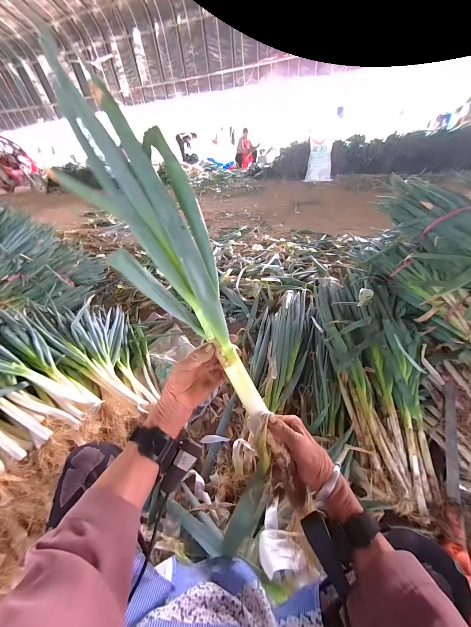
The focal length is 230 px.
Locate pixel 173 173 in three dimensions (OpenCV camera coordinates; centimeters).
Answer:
(-11.3, -25.5, 41.1)

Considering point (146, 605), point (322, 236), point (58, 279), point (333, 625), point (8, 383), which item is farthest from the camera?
point (322, 236)

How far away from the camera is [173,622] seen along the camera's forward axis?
297 mm

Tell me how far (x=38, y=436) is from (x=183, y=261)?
2.625ft

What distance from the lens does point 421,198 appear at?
979mm

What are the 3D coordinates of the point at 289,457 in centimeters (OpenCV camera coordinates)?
(8.4, 22.5, 35.2)

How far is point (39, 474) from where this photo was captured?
2.125 feet

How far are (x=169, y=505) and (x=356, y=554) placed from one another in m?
0.625

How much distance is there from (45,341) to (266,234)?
2136mm

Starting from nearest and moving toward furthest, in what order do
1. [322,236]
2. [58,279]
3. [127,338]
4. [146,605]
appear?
[146,605] < [127,338] < [58,279] < [322,236]

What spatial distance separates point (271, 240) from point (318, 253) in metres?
0.518

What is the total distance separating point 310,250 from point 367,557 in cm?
199.1

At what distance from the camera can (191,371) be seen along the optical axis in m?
0.366

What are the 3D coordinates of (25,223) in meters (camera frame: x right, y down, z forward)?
(-1.577, -0.678, 1.697)

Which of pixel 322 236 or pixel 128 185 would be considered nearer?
pixel 128 185

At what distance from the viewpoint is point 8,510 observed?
1.943 ft

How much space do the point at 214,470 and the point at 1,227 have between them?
211.4 cm

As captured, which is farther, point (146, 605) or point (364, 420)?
point (364, 420)

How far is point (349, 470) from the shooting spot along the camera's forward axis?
0.715 meters

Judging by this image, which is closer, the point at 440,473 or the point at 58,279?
the point at 440,473

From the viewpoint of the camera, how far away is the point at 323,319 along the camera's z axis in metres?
1.087

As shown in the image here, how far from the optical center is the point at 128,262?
0.435 metres

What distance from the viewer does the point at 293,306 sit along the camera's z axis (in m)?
1.255
